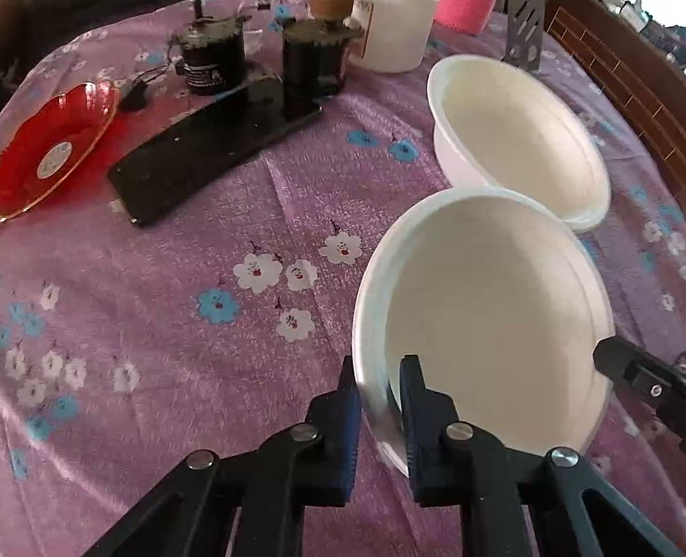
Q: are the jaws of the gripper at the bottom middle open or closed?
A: partly open, around the bowl's rim
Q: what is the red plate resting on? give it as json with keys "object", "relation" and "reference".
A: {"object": "red plate", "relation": "on", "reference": "tablecloth"}
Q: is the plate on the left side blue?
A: no, the plate on the left is red.
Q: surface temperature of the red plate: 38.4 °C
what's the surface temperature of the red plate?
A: 38.4 °C
Q: I want to know how far the spot at (118, 369) is from the camera. A rough figure will do.
A: 16 centimetres
Q: What is the distance between the white bowl at pixel (487, 313) and the spot at (125, 145), measured point to point? A rough figure will do.
A: 29 centimetres
Q: Depth to the spot at (539, 234), please. A rough figure will do.
A: 15 centimetres
Q: Is the white bowl at pixel (487, 313) less than 25 centimetres out from the lens?
A: yes
